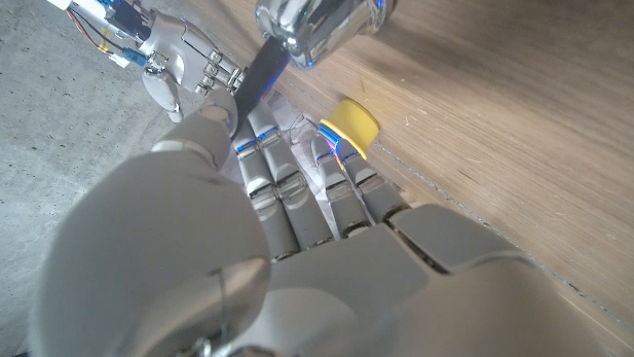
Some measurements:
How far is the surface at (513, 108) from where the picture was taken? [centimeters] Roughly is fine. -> 13cm
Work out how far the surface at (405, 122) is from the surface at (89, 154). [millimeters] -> 999mm
